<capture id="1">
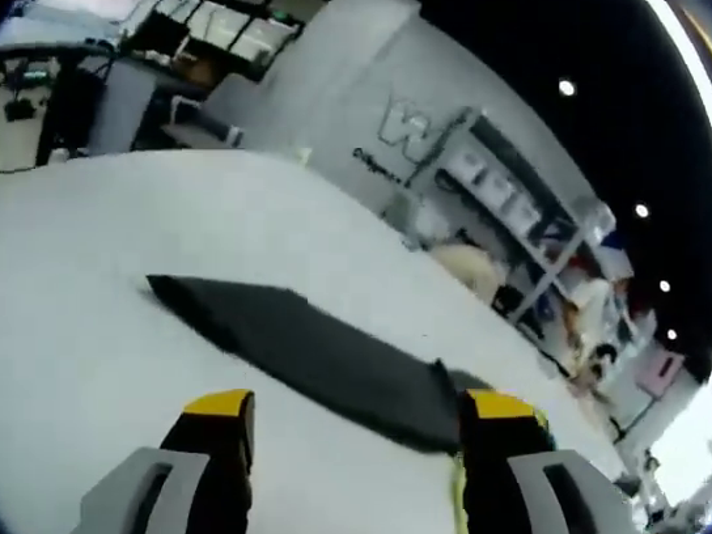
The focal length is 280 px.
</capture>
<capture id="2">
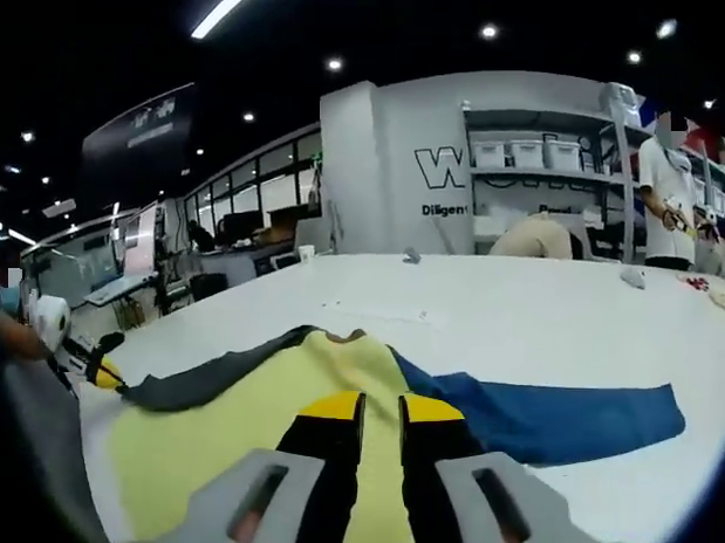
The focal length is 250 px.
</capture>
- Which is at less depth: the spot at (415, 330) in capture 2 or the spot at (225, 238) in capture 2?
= spot at (415, 330) in capture 2
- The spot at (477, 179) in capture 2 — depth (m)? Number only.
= 2.25
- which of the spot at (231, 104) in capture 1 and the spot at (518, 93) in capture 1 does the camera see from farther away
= spot at (518, 93) in capture 1
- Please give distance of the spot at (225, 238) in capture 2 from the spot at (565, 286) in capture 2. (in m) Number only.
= 3.26
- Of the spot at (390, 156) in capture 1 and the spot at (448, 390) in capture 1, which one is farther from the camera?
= spot at (390, 156) in capture 1
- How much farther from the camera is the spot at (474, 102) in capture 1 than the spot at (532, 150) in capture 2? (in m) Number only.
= 0.83
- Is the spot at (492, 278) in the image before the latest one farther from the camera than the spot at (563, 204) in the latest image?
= nope
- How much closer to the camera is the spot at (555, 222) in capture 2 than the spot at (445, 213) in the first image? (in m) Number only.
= 1.65
